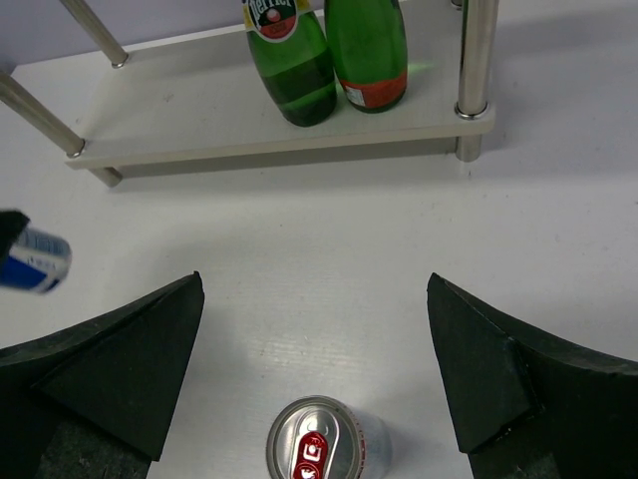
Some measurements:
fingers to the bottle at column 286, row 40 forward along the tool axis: 24 cm
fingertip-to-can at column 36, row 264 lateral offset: 23 cm to the left
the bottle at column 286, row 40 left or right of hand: left
